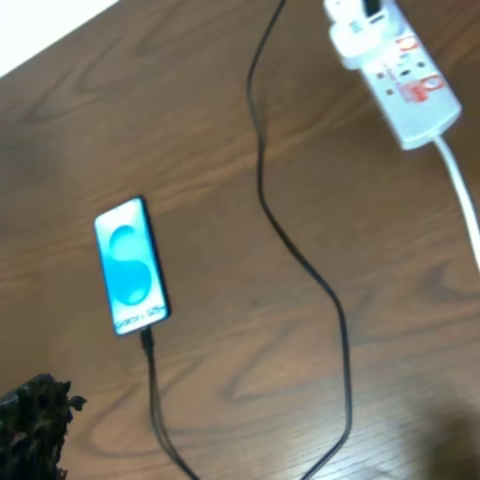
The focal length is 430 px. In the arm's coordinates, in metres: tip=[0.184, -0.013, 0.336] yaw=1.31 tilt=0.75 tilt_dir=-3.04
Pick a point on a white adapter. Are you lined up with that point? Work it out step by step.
White adapter: at (378, 44)
Going straight down, the gripper lands at: (378, 365)
Offset right in the image ≈ 0.025 m
Offset up in the image ≈ 0.311 m
Image right, in the arm's axes = (cos(yaw), sin(yaw)) = (cos(1.31), sin(1.31)) = (0.258, 0.966)
Image up, in the arm's axes = (-sin(yaw), cos(yaw)) = (-0.966, 0.258)
Move = offset right × image right + offset up × image up = 0.025 × (0.258, 0.966) + 0.311 × (-0.966, 0.258) = (-0.294, 0.104) m
Goal = tip + move = (0.184, -0.013) + (-0.294, 0.104) = (-0.110, 0.091) m
Length of the move = √((-0.294)² + 0.104²) = 0.312 m
Lined up (within 0.02 m)? 0.312 ≥ 0.02, so no
